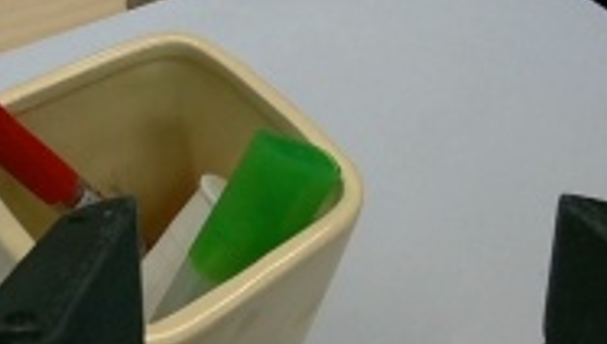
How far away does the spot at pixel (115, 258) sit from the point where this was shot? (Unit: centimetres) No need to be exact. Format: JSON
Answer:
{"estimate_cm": 9}
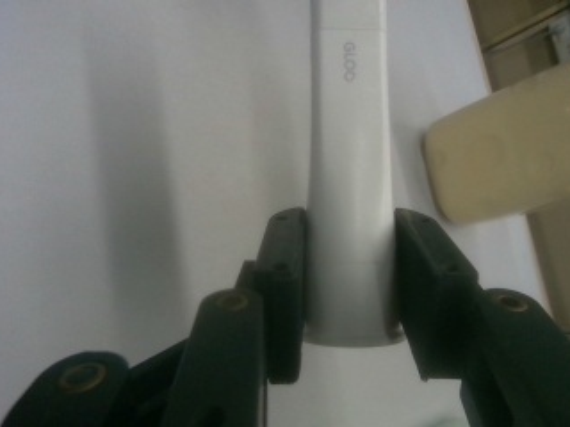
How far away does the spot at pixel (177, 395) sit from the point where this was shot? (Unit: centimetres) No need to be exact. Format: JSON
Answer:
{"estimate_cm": 4}
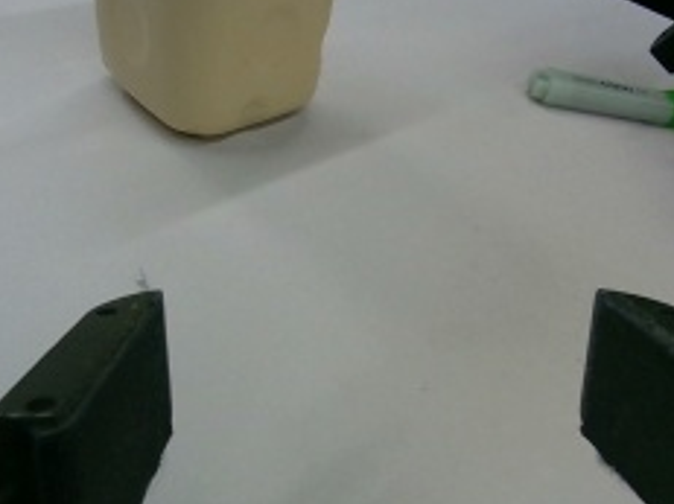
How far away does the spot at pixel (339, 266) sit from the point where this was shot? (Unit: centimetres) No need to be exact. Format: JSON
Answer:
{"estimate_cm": 24}
